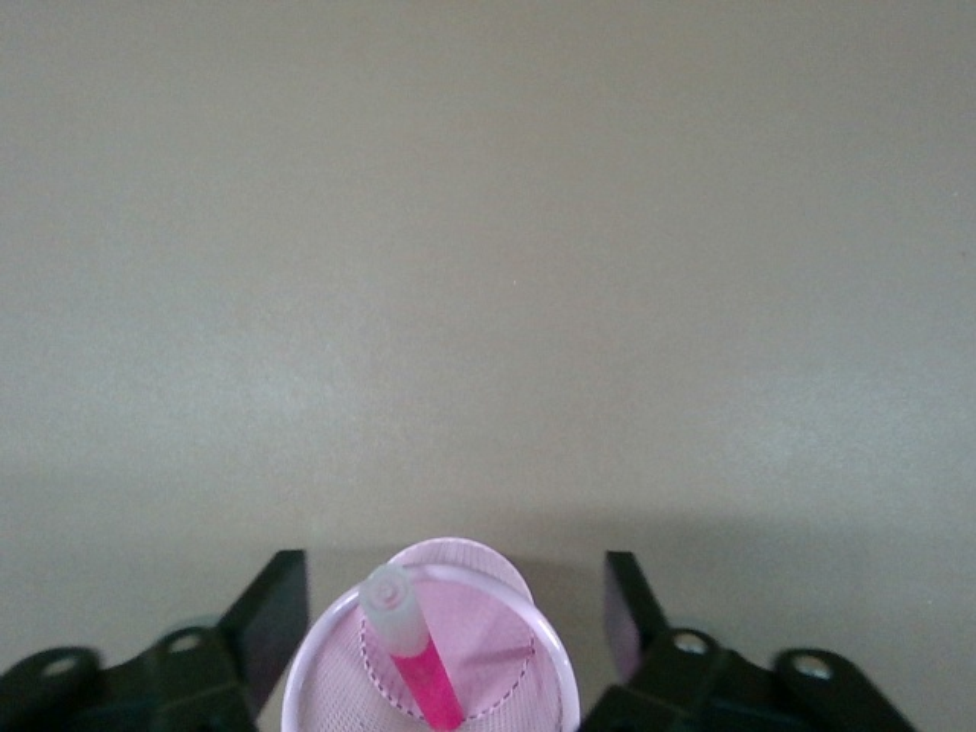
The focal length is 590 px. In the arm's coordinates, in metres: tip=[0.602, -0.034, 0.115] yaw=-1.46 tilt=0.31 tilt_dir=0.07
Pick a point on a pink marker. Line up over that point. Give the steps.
Pink marker: at (388, 598)
Where the gripper would land: (458, 588)
Error right in the image ≈ -0.019 m
Error up in the image ≈ -0.001 m
Image right, in the arm's axes = (cos(yaw), sin(yaw)) = (cos(-1.46), sin(-1.46)) = (0.111, -0.994)
Image up, in the arm's axes = (-sin(yaw), cos(yaw)) = (0.994, 0.111)
Move = error right × image right + error up × image up = -0.019 × (0.111, -0.994) + (-0.001) × (0.994, 0.111) = (-0.003, 0.019) m
New position = tip + move = (0.602, -0.034) + (-0.003, 0.019) = (0.599, -0.015) m
Length of the move = √((-0.003)² + 0.019²) = 0.019 m
Lined up before moving (within 0.02 m)? 0.019 < 0.02, so yes
